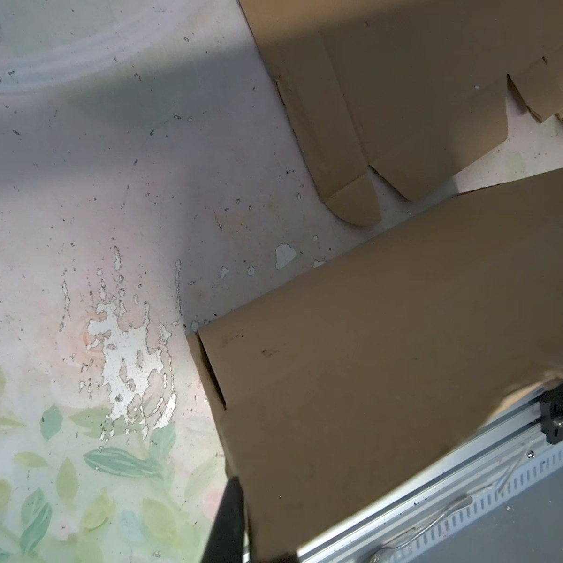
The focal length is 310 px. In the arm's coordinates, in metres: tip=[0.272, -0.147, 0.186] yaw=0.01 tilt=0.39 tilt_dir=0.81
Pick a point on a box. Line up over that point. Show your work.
Box: pixel (388, 73)
Spot straight below the gripper: (183, 330)
Gap right in the image ≈ 0.176 m
Gap up in the image ≈ 0.197 m
Image right, in the arm's axes = (cos(yaw), sin(yaw)) = (cos(0.01), sin(0.01)) = (1.000, 0.010)
Image up, in the arm's axes = (-sin(yaw), cos(yaw)) = (-0.010, 1.000)
Move = gap right × image right + gap up × image up = 0.176 × (1.000, 0.010) + 0.197 × (-0.010, 1.000) = (0.174, 0.199) m
New position = tip + move = (0.272, -0.147) + (0.174, 0.199) = (0.446, 0.052) m
Distance to move = √(0.174² + 0.199²) = 0.264 m
Lined up to begin with (within 0.02 m)? 0.264 ≥ 0.02, so no
